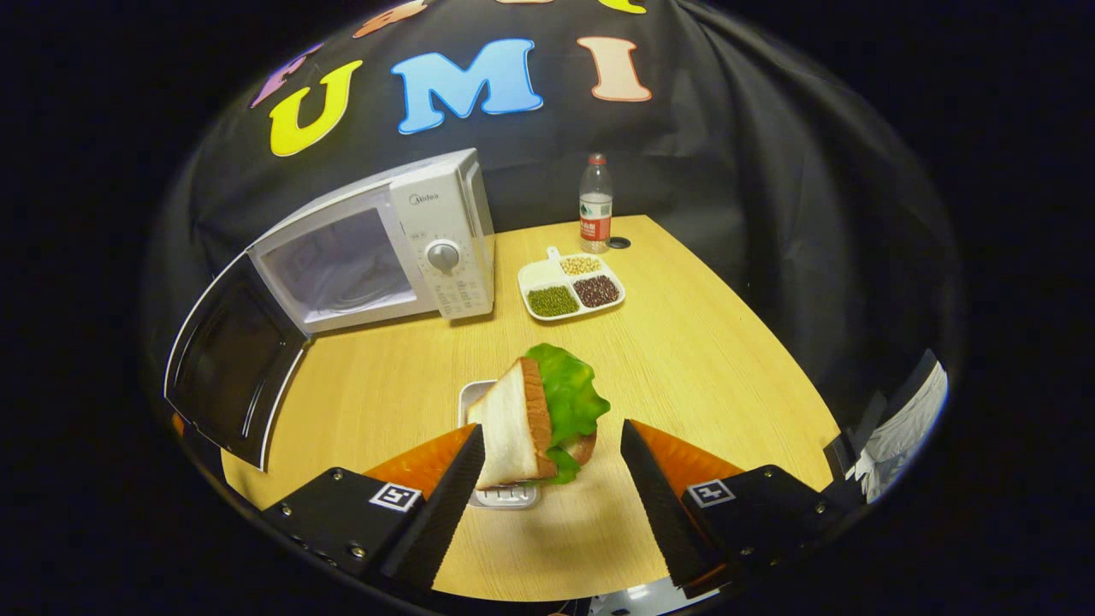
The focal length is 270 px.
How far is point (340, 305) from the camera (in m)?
0.396
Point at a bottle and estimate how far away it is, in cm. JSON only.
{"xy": [594, 189], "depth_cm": 44.1}
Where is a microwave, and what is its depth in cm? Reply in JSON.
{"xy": [336, 255], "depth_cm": 44.7}
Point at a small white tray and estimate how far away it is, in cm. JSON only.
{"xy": [541, 275], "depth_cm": 45.7}
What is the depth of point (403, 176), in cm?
25.0
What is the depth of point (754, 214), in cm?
57.0
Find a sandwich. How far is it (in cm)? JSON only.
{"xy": [537, 411], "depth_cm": 16.9}
